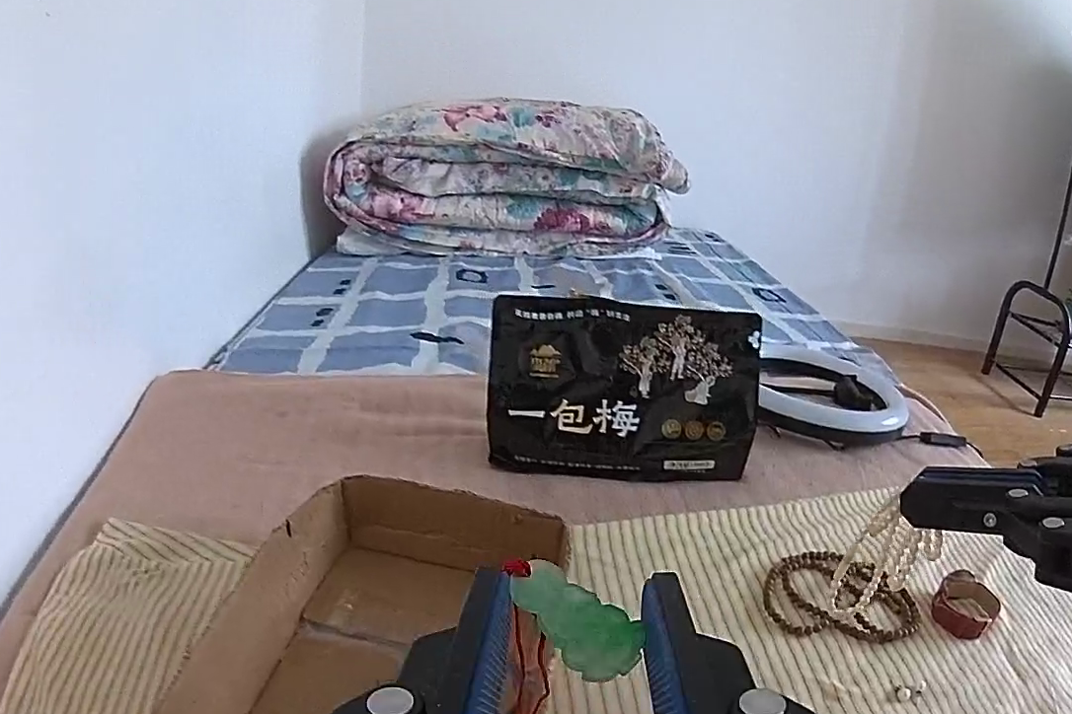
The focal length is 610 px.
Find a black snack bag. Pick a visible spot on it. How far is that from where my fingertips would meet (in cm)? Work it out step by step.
Where the fingertips would meet: at (570, 592), depth ≈ 13.1 cm
Black snack bag: at (594, 384), depth ≈ 51.5 cm
Ahead = object depth − fingertip depth = 51.5 − 13.1 = 38.4 cm
Right of the fingertips ≈ 2.0 cm
Down from the fingertips ≈ -7.7 cm
Total distance = √(ahead² + right² + down²) = √(38.4² + 2.0² + (-7.7)²) = 39.2 cm
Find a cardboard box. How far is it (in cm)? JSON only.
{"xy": [369, 566], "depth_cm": 39.7}
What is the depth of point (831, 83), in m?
1.491
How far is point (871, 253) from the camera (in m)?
1.797
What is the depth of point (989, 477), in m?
0.182
